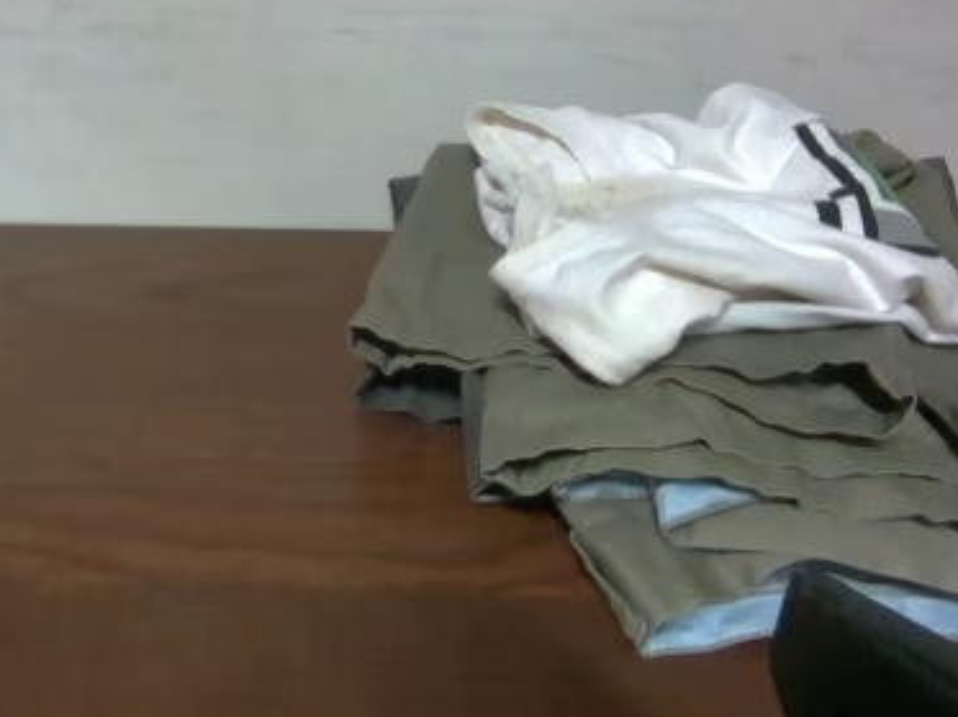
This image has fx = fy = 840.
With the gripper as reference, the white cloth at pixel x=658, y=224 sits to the right.
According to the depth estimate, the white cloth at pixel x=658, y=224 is fourteen inches from the camera.
